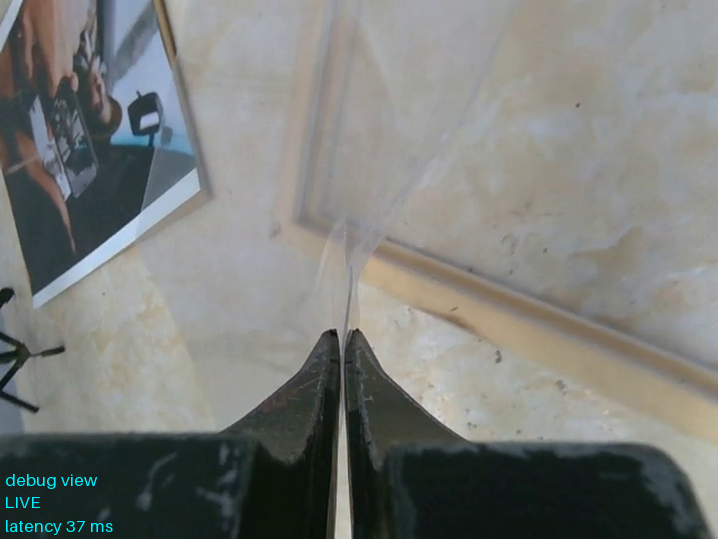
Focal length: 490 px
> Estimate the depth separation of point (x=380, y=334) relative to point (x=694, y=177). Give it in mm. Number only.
97
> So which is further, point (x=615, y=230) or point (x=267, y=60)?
point (x=267, y=60)
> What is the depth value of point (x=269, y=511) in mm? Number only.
41
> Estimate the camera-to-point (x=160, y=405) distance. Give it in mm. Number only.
435
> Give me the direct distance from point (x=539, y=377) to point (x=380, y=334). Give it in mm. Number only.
87
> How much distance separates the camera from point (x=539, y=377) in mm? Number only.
213
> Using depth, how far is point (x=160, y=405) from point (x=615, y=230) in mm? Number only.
397
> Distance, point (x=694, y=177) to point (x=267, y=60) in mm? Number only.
231
